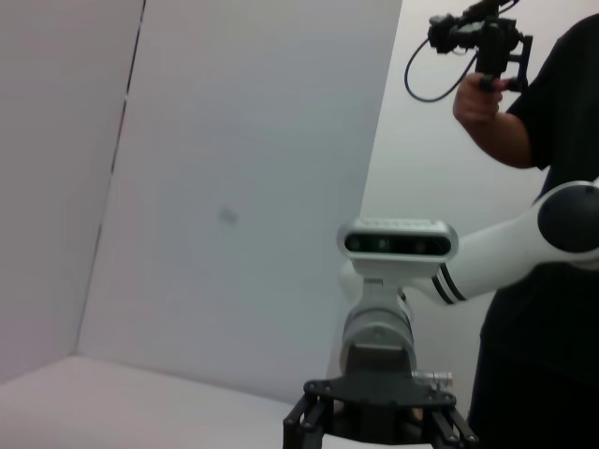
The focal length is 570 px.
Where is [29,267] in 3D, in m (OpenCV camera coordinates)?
(-0.335, 0.051, 0.730)

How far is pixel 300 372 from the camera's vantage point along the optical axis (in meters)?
0.861

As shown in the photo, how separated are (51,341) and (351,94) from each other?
0.564 metres

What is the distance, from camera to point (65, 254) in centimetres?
81.4

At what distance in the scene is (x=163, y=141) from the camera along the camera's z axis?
889 millimetres

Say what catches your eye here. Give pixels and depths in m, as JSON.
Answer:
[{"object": "person", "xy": [573, 122], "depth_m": 0.817}]

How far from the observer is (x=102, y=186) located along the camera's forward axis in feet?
2.896

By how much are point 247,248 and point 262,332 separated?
0.429 ft

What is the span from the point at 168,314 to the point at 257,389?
180 millimetres

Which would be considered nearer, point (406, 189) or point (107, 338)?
point (107, 338)

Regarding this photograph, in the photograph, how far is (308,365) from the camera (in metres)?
0.860

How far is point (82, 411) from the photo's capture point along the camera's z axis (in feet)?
2.234

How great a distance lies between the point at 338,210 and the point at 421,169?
911mm

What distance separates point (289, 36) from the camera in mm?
861

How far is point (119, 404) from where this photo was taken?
2.377ft

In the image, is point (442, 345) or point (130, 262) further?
point (442, 345)

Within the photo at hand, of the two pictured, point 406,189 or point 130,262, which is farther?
point 406,189

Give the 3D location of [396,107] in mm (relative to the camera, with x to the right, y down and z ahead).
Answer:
(307, -358, 1704)
